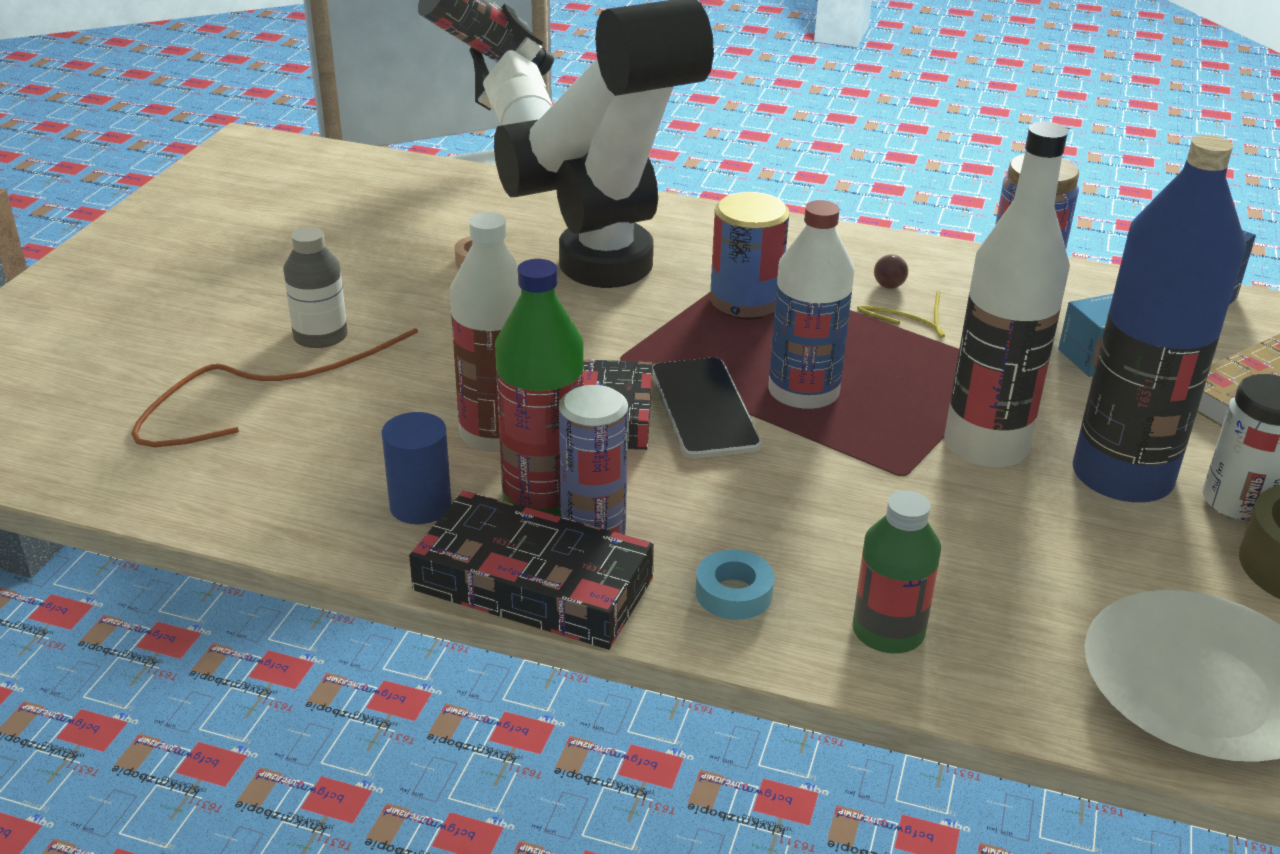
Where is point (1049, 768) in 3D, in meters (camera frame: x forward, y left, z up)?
(0.984, -0.283, -0.236)

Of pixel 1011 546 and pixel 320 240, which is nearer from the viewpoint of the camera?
pixel 1011 546

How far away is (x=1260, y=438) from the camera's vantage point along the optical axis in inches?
45.13

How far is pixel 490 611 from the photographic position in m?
1.089

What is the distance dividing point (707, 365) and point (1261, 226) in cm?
253.2

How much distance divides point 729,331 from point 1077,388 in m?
0.340

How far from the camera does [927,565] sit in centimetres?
101.9

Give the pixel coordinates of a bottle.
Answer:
(897, 576)

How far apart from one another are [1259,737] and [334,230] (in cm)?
107.2

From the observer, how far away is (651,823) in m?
1.937

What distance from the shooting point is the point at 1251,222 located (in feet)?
11.255

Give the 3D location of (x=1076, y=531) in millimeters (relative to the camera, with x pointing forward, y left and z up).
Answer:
(1185, -363, -87)

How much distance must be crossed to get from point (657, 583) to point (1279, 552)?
48.3 cm

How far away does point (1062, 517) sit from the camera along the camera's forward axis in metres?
1.200

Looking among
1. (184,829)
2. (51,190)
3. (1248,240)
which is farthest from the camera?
(51,190)

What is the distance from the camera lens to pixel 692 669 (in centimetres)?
104.7

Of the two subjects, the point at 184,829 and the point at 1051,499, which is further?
the point at 184,829

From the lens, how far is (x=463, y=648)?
220.3 centimetres
